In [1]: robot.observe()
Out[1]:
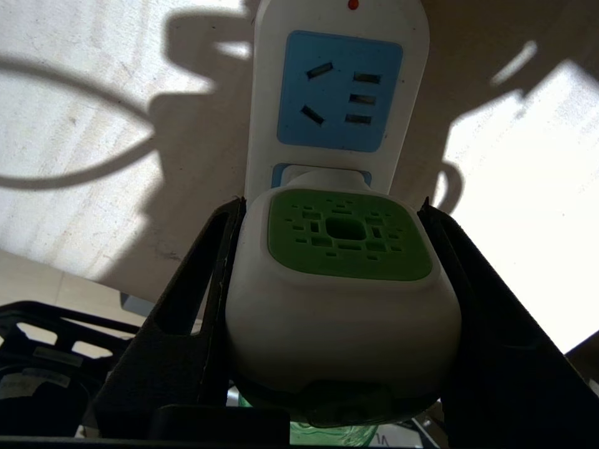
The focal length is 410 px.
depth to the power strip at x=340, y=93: 0.112 metres.
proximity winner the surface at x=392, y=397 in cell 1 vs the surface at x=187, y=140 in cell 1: The surface at x=392, y=397 in cell 1.
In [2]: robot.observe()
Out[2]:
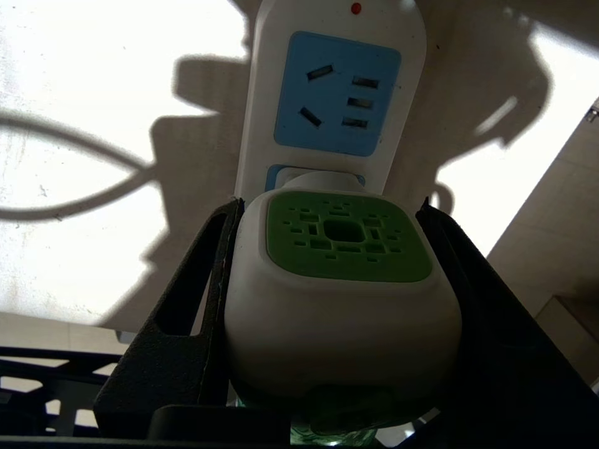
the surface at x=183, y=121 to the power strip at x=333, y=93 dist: 0.073 metres.
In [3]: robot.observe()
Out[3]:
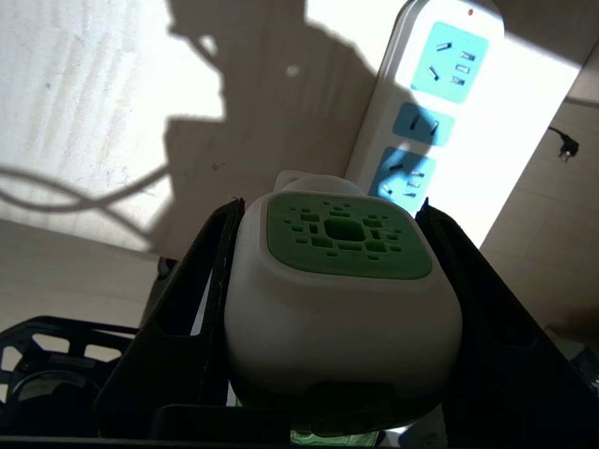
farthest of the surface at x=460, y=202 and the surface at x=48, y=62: The surface at x=460, y=202.
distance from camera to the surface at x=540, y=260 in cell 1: 0.215 metres.
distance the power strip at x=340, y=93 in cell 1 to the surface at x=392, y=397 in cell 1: 0.078 metres.
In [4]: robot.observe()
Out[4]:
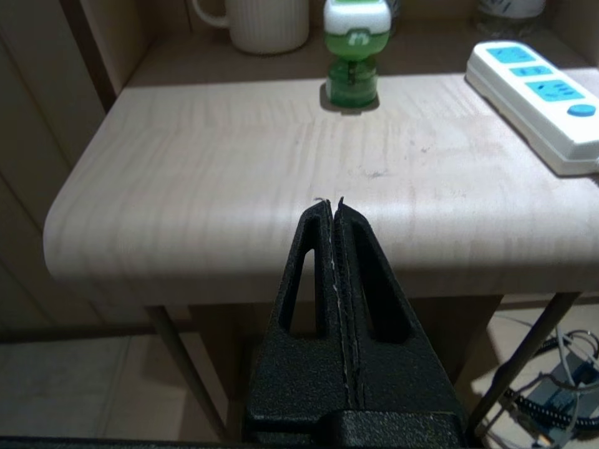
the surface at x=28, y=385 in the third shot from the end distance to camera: 0.359 metres.
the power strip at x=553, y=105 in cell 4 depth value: 0.303 metres.
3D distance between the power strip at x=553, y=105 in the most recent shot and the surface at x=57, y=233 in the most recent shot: 0.369 metres.
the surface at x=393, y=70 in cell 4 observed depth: 0.412 metres.
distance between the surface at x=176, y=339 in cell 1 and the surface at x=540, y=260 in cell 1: 0.206 metres.
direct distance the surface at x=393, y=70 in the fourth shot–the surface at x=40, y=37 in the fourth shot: 0.392 metres.
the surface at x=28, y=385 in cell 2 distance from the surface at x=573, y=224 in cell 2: 1.067 metres.
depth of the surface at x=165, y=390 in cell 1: 0.066 metres.
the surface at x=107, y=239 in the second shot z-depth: 0.191 metres.
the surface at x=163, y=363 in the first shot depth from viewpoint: 0.070 metres.
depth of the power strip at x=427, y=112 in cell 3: 0.247 metres.
